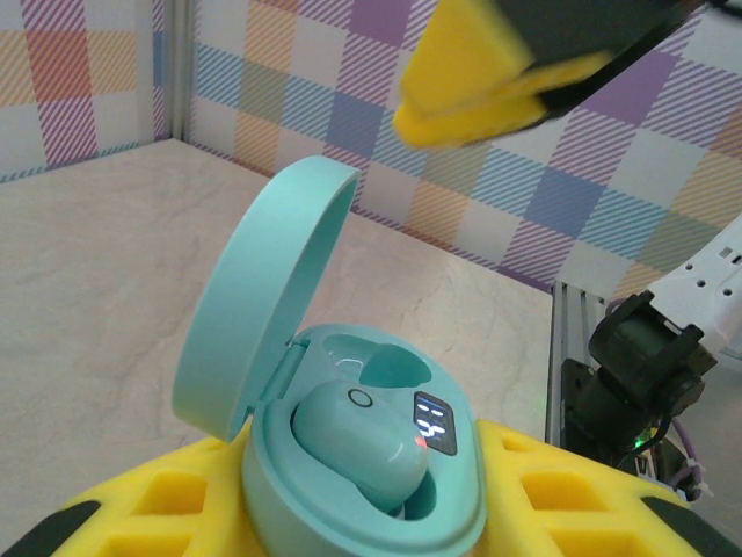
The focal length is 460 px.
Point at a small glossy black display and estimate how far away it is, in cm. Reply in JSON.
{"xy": [434, 414], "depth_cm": 8.3}
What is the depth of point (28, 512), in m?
0.281
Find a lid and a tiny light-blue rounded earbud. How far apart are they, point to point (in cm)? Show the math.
Lid: at (261, 287), depth ~ 6.4 cm
Tiny light-blue rounded earbud: at (349, 428), depth ~ 6.7 cm
Offset in the image plane ~ 2.4 cm
Depth offset = 6.7 - 6.4 = 0.3 cm
Distance = sqrt(offset in the image plane**2 + depth offset**2) = sqrt(2.4**2 + 0.3**2) = 2.4 cm
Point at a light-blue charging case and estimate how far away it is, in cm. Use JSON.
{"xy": [246, 364], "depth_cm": 6.4}
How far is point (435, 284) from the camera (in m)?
0.628
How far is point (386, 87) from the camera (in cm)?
70.3
